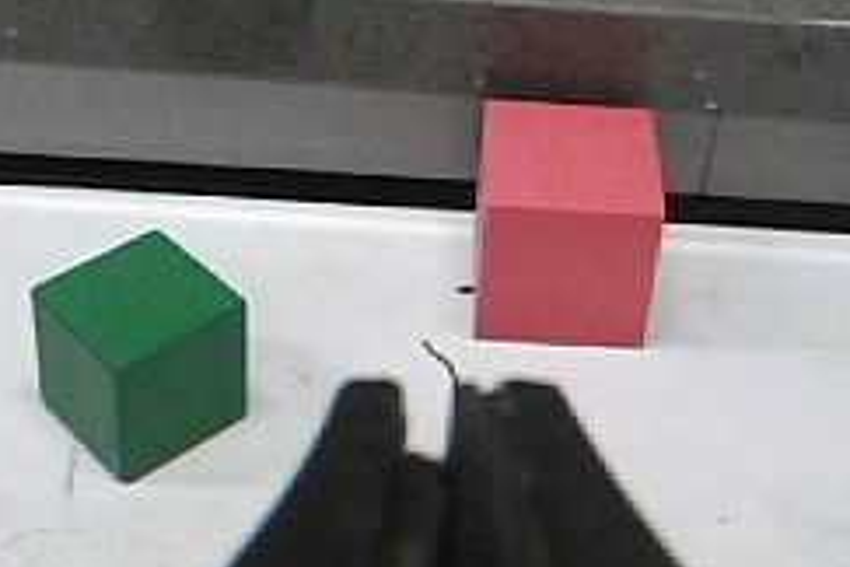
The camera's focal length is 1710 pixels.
1. will need to grip the green cube near column 141, row 334, how wide is it
A rough figure will do.
7cm
2. So how far away from us is the green cube near column 141, row 334 in this picture? A rough figure will do.
51cm
